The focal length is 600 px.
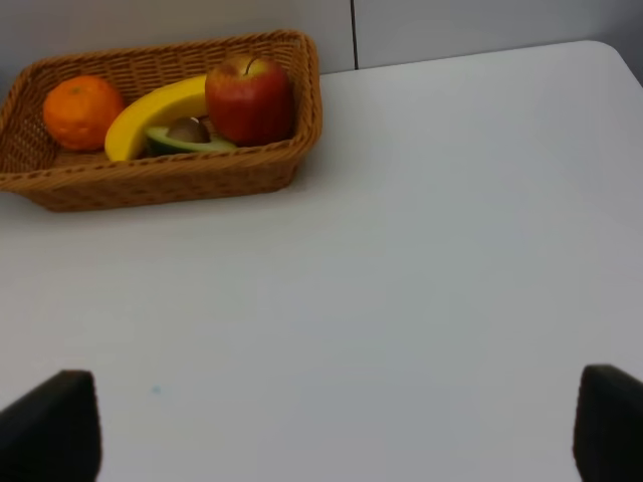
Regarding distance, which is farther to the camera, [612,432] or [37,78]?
[37,78]

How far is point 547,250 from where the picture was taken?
1.544 feet

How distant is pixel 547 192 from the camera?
1.681 ft

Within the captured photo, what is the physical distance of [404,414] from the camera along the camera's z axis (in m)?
0.39

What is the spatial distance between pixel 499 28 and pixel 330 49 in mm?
179

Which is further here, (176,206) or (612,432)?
(176,206)

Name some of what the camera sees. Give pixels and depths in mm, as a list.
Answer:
- banana [151, 112]: 566 mm
- apple [249, 99]: 512 mm

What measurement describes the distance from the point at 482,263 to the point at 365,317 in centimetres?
10.3

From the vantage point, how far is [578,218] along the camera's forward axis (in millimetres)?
489

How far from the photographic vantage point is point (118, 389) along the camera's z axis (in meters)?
0.43

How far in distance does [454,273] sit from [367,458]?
0.16 m

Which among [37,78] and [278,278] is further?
[37,78]

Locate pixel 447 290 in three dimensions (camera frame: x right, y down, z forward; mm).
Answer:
(96, 34, 455)

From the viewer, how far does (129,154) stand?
0.54m

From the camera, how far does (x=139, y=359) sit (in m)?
0.44

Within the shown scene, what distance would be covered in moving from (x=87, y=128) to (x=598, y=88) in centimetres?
48.9

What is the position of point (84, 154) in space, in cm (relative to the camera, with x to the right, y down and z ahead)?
(-22.8, -8.8, 59.0)

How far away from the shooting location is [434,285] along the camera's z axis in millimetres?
459
